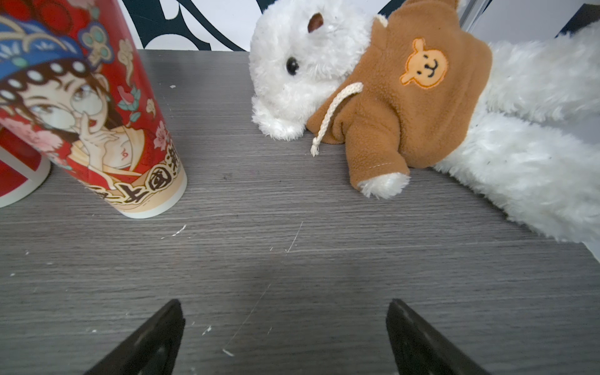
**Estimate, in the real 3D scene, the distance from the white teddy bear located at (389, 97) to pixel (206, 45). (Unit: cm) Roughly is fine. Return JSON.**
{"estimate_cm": 36}

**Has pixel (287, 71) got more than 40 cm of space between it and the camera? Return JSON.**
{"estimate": false}

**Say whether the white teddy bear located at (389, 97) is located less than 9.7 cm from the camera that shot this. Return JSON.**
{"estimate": false}

